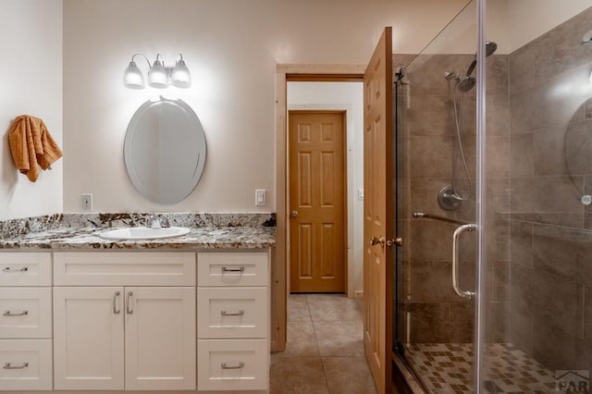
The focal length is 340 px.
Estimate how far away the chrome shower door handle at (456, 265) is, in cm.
162.1
